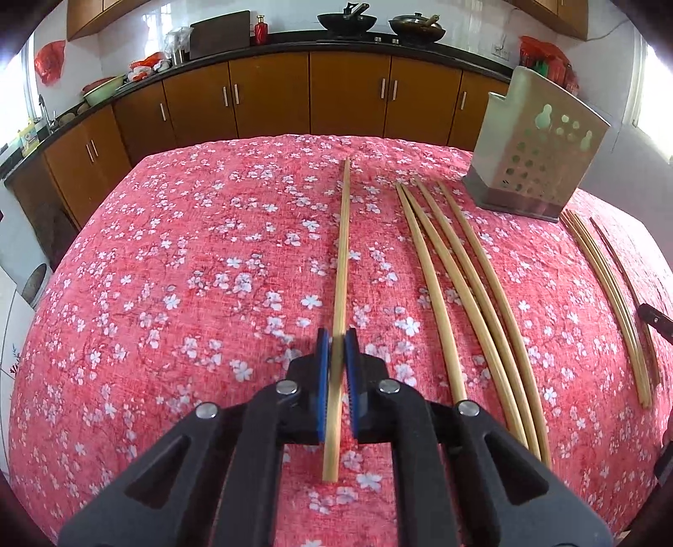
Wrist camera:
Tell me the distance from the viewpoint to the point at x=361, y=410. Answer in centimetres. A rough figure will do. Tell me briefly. 7cm.
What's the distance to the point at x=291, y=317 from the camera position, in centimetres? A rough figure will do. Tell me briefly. Maybe 14cm.
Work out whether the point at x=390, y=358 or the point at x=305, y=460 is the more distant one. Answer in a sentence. The more distant is the point at x=390, y=358.
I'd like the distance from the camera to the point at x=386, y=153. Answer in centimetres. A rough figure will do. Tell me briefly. Approximately 27cm.
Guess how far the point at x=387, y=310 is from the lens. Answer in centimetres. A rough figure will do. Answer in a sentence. That's 14cm.
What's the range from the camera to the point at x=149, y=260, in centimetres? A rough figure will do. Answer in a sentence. The point at x=149, y=260 sits about 16cm away.
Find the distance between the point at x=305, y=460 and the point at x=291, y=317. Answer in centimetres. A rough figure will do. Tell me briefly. Roughly 8cm.
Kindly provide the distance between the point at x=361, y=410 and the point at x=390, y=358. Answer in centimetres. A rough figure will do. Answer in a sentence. The distance is about 6cm.
